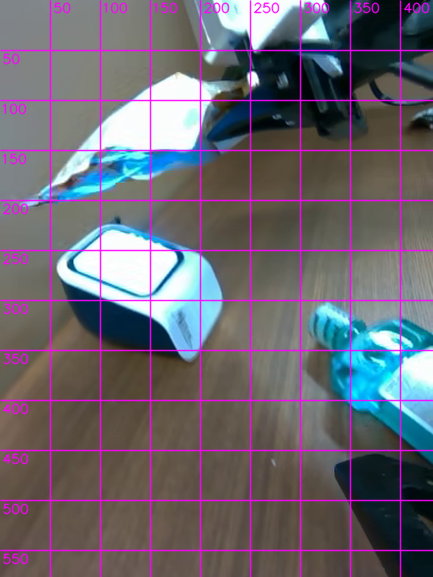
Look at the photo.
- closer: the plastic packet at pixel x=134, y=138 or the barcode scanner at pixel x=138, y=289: plastic packet
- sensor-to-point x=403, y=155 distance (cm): 60.9
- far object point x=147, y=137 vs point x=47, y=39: point x=47, y=39
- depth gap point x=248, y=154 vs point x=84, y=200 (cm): 29.9
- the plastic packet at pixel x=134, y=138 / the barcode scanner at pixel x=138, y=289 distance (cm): 15.6
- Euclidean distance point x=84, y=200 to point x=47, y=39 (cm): 16.8
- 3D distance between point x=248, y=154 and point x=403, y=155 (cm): 27.7
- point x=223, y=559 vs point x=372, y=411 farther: point x=372, y=411
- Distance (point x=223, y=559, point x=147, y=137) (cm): 21.9
